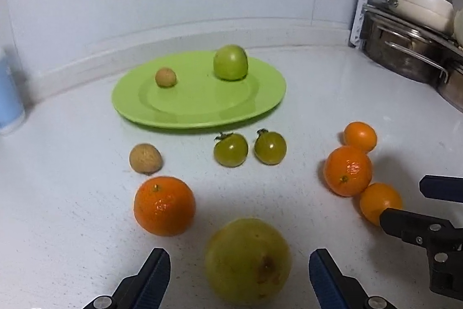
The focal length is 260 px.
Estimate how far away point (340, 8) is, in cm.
47.6
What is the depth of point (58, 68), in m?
0.309
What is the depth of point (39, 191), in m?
0.194
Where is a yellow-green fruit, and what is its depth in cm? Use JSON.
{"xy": [247, 261], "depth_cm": 11.7}
